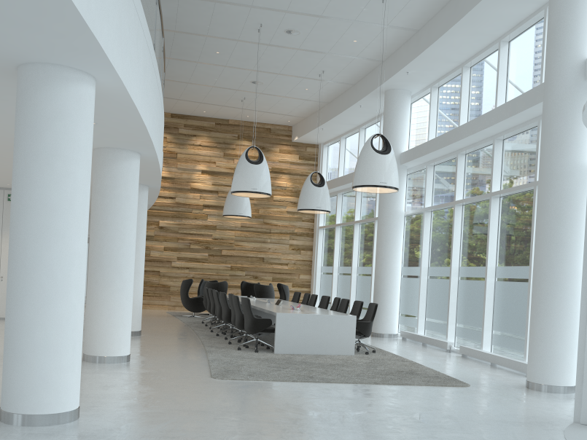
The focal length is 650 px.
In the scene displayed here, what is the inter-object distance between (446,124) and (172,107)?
10099 mm

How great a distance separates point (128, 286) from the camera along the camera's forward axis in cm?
947

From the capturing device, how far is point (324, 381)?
852 centimetres

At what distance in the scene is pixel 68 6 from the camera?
4447 mm

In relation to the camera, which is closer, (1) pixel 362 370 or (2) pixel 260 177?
(1) pixel 362 370

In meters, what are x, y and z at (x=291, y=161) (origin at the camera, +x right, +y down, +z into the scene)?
(-0.07, -2.06, 23.22)

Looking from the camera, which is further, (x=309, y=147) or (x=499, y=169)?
(x=309, y=147)

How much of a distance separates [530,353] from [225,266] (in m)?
14.7

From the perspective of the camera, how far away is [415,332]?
15.7 meters

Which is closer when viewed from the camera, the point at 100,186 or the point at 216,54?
the point at 100,186

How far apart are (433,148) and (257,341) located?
594 centimetres

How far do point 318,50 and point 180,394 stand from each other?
34.2 ft

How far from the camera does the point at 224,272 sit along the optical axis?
22.5m

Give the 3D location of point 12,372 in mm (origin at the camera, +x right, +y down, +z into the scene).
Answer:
(-2409, 1309, 5486)

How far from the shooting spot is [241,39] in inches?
597

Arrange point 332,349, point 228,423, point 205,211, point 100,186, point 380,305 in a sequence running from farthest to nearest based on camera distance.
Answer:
point 205,211, point 380,305, point 332,349, point 100,186, point 228,423

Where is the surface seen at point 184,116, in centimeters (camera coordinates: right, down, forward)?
(-370, -351, 2259)

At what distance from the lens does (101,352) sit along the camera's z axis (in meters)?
9.19

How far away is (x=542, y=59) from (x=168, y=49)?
891 cm

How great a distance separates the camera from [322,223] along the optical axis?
23007 millimetres

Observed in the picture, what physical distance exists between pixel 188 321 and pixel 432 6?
9.88m

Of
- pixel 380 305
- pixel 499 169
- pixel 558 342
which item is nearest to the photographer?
pixel 558 342

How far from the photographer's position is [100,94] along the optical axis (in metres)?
6.58
